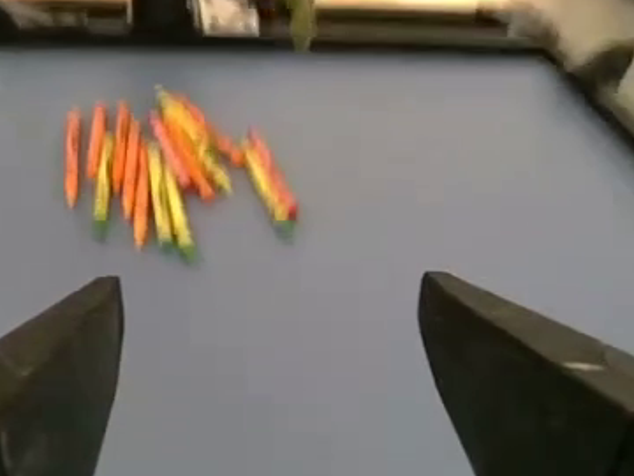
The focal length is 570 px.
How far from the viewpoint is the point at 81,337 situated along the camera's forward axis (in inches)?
3.05

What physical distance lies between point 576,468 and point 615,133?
0.490 metres

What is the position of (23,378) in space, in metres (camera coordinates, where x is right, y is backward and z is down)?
(-0.034, -0.062, 0.016)

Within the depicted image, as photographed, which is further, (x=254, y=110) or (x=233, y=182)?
(x=254, y=110)

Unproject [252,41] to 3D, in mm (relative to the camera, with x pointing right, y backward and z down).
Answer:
(-58, -504, -177)

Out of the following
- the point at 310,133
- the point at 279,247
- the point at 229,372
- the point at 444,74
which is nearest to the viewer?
the point at 229,372

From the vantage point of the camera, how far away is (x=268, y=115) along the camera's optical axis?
0.445 m

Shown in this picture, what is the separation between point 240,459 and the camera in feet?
0.839

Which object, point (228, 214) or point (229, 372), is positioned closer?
point (229, 372)

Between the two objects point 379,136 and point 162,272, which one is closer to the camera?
point 162,272

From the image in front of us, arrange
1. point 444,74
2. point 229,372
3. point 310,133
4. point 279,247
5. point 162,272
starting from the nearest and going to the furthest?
point 229,372 → point 162,272 → point 279,247 → point 310,133 → point 444,74

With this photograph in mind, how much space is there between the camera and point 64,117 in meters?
0.399

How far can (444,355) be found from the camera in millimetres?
102

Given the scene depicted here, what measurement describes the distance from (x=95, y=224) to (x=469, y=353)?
0.282 m

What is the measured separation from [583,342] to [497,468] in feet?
0.074

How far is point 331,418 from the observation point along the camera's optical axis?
279mm

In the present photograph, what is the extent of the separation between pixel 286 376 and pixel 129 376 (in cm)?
7.7

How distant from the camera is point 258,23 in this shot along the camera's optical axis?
0.512 metres

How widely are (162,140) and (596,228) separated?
0.298 m

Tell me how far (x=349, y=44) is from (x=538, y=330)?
485 mm

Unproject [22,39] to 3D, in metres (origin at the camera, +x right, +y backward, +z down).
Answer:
(-0.254, -0.450, -0.171)

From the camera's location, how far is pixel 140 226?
33.2cm

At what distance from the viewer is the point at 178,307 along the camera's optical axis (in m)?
0.304
